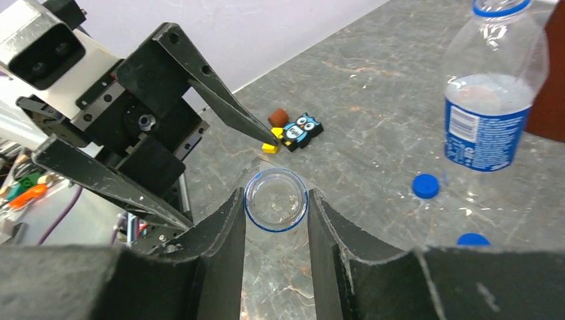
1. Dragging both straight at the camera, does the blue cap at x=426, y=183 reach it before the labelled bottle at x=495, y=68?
no
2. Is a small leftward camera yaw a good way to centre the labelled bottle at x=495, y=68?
no
